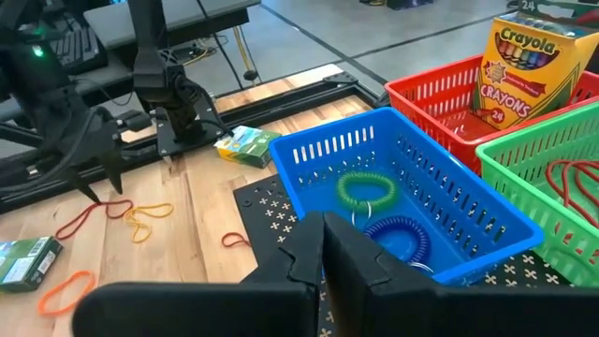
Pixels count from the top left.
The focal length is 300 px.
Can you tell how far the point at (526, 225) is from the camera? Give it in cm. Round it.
16

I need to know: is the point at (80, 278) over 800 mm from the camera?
no

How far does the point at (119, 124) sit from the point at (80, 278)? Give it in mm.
215

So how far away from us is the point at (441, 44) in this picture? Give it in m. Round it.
2.92

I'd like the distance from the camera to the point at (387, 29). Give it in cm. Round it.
342

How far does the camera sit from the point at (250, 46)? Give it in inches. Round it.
142

